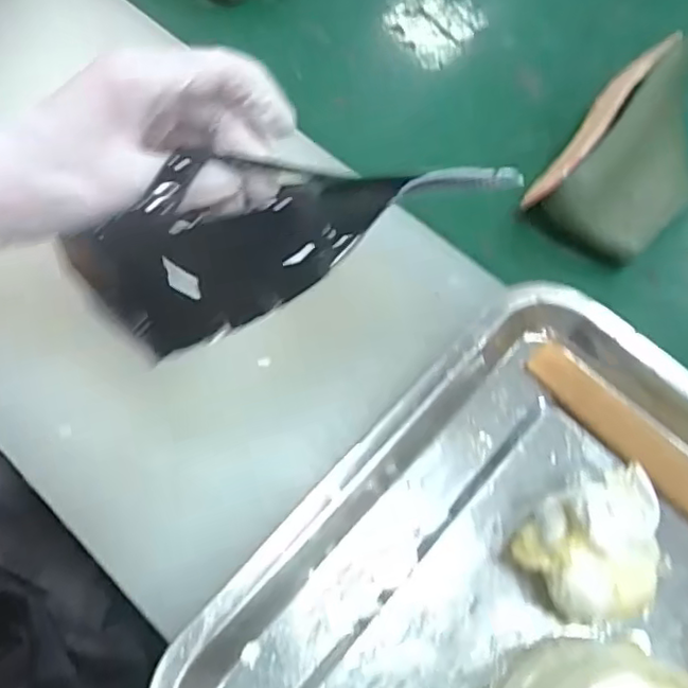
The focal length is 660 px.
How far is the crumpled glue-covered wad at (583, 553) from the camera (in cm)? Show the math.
Edges: (583, 475), (583, 624)
Real size ≈ 6.4 cm
Size in pixels = 624 - 475 = 149 px
Depth = focal length * real size / size in pixels = 660 * 6.4 / 149 = 28.3 cm
